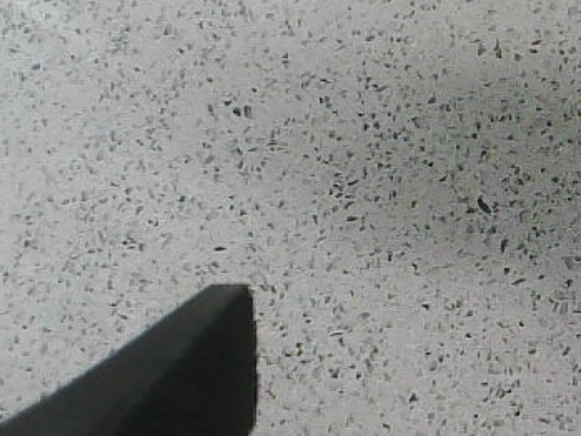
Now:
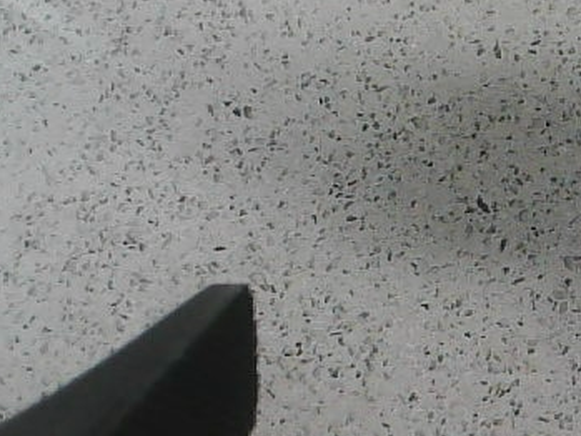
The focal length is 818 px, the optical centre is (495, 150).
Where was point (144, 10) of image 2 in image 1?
[143, 9]
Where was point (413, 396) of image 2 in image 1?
[414, 397]
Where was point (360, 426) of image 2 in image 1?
[360, 427]
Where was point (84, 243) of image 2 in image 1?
[83, 243]
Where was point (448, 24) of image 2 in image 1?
[449, 23]
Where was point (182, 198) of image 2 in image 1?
[182, 198]
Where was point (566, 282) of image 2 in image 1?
[567, 282]
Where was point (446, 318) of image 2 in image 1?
[447, 319]
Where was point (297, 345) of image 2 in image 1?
[297, 345]
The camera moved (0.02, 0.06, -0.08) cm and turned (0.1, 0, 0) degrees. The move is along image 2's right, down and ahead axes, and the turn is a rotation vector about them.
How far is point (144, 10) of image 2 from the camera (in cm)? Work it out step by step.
Same point in image 1: (143, 9)
Lens distortion: small
Without the rotation = (143, 9) rotated by (-0.1, 0, 0) degrees = (143, 10)
Disparity in x = 143 - 144 = -1 px, too small to triangulate
Estimated depth ≈ 27.6 cm
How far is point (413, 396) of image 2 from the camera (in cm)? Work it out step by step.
Same point in image 1: (414, 397)
Lens distortion: small
Without the rotation = (414, 397) rotated by (-0.1, 0, 0) degrees = (414, 399)
Disparity in y = 399 - 396 = 3 px, too small to triangulate
Estimated depth ≈ 23.8 cm
